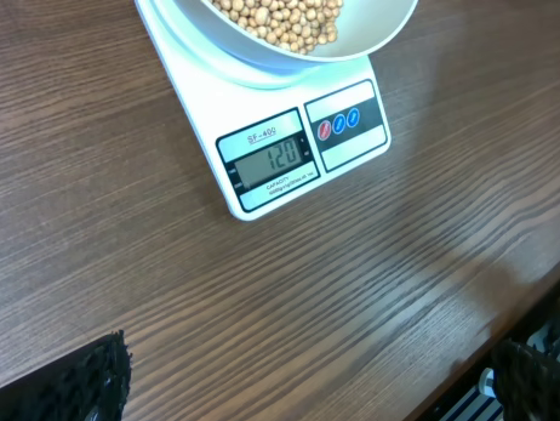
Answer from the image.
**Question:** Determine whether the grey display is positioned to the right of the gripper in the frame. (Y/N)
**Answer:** N

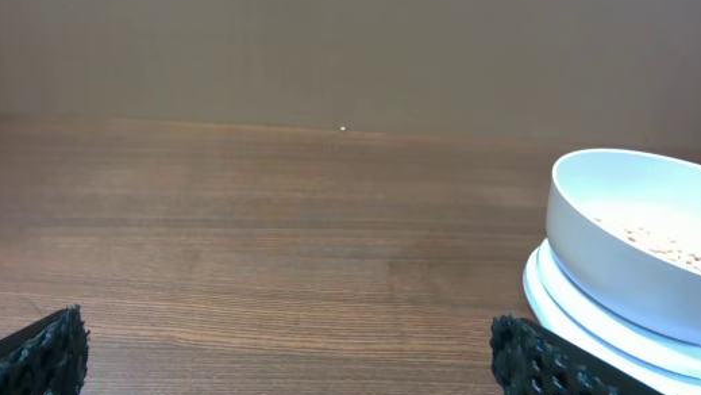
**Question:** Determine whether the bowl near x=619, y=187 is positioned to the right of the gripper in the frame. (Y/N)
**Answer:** Y

